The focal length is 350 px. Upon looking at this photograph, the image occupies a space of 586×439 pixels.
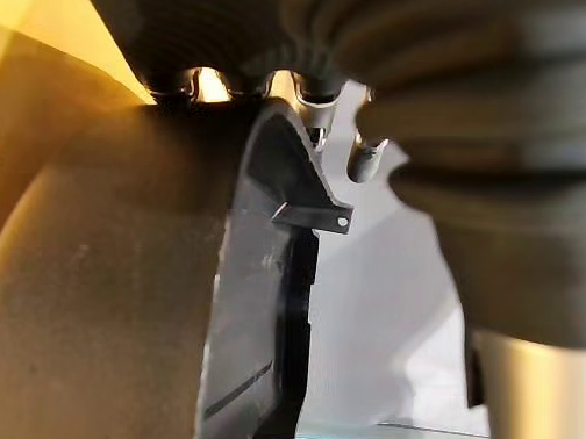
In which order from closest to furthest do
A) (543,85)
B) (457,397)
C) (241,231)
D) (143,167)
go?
(543,85) → (143,167) → (241,231) → (457,397)

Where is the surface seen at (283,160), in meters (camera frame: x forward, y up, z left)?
(0.128, 0.021, 0.004)

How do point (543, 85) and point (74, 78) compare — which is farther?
point (74, 78)

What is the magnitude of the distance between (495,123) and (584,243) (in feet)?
0.053

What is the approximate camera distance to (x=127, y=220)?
0.198 feet

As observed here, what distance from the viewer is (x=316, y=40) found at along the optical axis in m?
0.063

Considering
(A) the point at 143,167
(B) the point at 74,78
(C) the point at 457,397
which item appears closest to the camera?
(A) the point at 143,167

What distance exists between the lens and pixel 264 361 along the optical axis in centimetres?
23.2

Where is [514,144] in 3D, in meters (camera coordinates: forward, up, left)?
(0.042, 0.008, -0.025)

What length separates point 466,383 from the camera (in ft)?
0.202

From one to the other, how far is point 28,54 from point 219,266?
0.066 m

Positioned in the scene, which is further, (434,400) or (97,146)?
(434,400)

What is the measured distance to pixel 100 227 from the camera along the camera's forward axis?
0.060 m

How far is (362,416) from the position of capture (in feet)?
2.319

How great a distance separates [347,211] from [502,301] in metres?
0.128

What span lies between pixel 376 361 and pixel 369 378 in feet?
0.121

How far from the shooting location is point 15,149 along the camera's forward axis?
3.03 inches

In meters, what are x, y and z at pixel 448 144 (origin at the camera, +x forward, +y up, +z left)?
(0.049, 0.010, -0.021)

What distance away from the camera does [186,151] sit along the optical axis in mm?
65

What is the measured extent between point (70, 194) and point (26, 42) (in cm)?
3.9

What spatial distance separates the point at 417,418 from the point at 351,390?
140 mm

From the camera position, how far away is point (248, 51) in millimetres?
75

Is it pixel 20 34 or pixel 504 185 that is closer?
pixel 504 185
